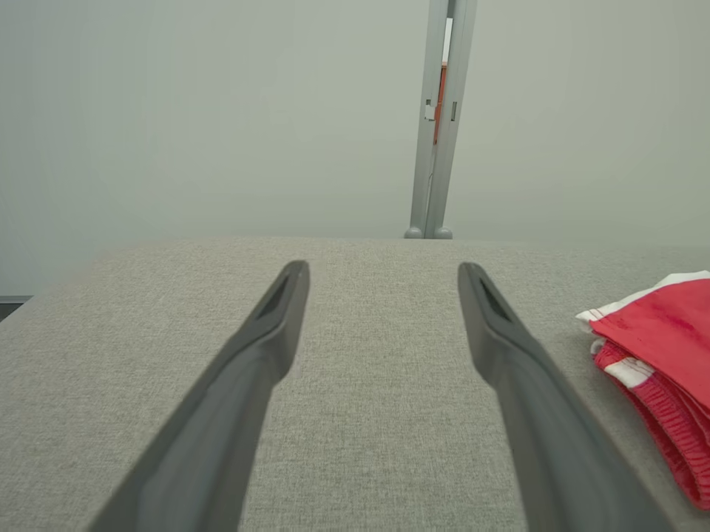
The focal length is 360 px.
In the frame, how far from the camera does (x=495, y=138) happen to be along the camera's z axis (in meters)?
0.68

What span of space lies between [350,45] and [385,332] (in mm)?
532

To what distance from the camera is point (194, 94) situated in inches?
24.87

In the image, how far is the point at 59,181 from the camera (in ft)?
2.30

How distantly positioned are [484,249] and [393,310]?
0.18 metres

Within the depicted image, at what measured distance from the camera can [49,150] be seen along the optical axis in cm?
67.1

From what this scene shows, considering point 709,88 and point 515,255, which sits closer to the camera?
point 515,255

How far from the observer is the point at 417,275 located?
36.5 cm

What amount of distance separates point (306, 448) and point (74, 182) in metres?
0.76

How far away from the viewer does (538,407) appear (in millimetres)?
64

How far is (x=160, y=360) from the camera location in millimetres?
271

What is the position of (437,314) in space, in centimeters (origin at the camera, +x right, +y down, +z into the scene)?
(7.1, 4.2, 30.8)

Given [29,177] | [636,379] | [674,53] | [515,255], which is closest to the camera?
[636,379]

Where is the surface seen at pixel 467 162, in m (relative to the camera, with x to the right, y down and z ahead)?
(0.225, -0.207, 0.704)

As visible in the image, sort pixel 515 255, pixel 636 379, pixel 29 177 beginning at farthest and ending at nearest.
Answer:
1. pixel 29 177
2. pixel 515 255
3. pixel 636 379

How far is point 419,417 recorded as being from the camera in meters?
0.23

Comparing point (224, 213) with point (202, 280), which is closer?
point (202, 280)

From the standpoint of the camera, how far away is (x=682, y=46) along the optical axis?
59.3 centimetres

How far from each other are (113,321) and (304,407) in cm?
19.5

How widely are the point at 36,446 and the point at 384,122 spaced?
638 mm

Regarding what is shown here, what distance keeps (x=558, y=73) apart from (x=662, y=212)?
422 millimetres

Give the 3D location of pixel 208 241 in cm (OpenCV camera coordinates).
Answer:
(-17.8, -3.0, 44.4)
